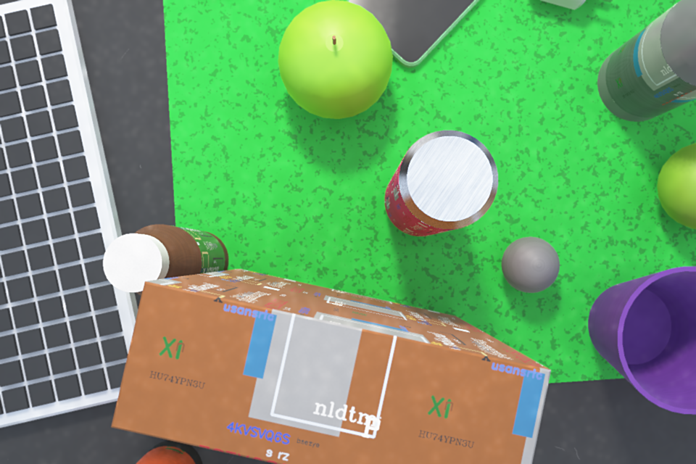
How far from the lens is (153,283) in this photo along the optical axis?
239 mm

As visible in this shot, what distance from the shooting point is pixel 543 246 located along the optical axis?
41.7cm

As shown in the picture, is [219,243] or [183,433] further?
[219,243]

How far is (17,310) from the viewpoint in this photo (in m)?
0.434

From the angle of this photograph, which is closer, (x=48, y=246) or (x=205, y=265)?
(x=205, y=265)

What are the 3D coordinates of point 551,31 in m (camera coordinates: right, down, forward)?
(0.153, -0.151, 0.458)

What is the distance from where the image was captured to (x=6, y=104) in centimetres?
43.9

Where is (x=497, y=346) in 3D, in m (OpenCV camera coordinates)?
(0.070, 0.054, 0.285)

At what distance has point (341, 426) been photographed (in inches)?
9.33

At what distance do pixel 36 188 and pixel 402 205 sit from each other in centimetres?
27.5

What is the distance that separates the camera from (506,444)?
0.237 metres

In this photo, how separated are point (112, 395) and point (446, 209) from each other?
28.0cm

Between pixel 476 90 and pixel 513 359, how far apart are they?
0.263 meters

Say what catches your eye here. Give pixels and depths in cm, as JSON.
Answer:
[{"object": "box", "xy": [322, 376], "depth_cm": 23.8}, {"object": "cup", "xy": [651, 335], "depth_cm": 44.5}]

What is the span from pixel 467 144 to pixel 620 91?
17.5 centimetres

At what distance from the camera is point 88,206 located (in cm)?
44.0

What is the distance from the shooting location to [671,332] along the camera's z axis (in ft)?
1.459

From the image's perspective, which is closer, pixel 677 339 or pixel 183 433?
pixel 183 433
